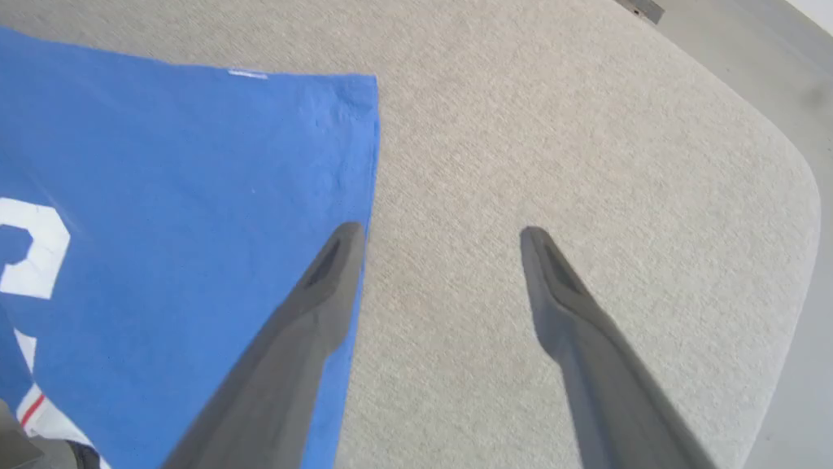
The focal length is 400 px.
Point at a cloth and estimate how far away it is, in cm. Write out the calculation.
Pixel: (135, 186)
Endpoints: (75, 438), (146, 59)
Apparent size = sqrt((146 - 75)**2 + (438 - 59)**2) = 386 px
True size ~ 22.7 cm
Distance = focal length * true size / apparent size = 400 * 22.7 / 386 = 23.5 cm
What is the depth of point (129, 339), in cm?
21.8
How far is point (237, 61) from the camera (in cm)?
27.3
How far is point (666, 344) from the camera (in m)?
0.279
